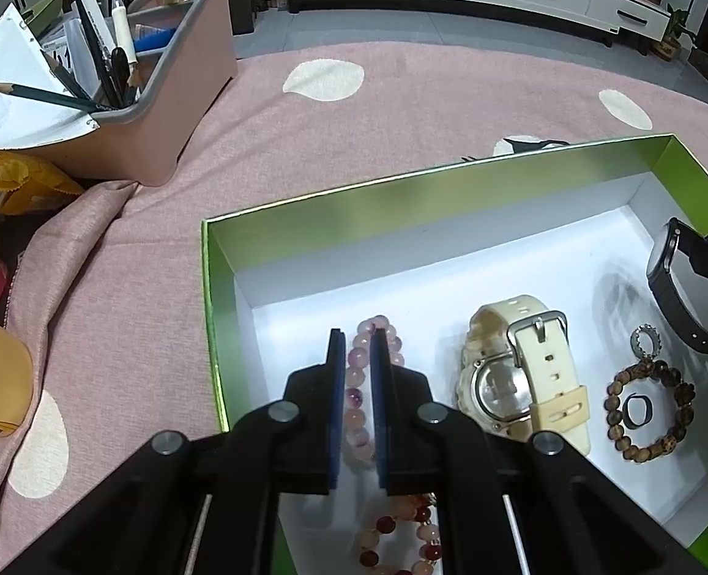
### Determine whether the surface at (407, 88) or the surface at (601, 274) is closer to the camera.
Closer: the surface at (601, 274)

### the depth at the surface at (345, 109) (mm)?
The camera is 266 mm from the surface at (345, 109).

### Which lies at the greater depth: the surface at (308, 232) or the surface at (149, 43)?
the surface at (149, 43)

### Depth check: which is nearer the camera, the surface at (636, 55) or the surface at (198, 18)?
The nearer one is the surface at (198, 18).

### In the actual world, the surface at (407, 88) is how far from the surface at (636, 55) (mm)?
Approximately 2170 mm.

